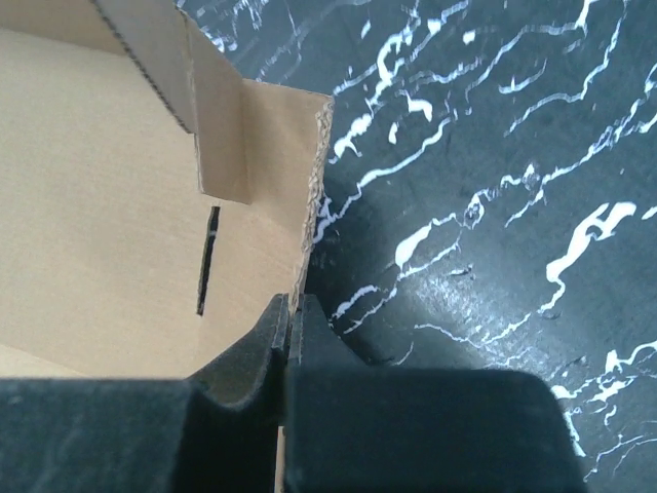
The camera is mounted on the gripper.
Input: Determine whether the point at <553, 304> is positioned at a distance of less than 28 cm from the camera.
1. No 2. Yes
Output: 2. Yes
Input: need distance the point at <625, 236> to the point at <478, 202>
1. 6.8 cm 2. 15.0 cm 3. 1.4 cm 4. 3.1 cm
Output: 1. 6.8 cm
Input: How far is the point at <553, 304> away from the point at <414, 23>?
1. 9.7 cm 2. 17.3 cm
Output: 2. 17.3 cm
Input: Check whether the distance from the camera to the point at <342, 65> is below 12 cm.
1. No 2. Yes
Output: 1. No
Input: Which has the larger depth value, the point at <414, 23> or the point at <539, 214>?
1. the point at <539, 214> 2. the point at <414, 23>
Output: 2. the point at <414, 23>
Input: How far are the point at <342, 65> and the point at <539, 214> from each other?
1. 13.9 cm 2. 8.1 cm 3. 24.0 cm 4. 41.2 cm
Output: 1. 13.9 cm
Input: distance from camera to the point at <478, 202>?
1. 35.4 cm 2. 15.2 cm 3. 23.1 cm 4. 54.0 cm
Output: 3. 23.1 cm
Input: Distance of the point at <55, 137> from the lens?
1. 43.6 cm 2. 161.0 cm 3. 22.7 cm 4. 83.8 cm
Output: 3. 22.7 cm
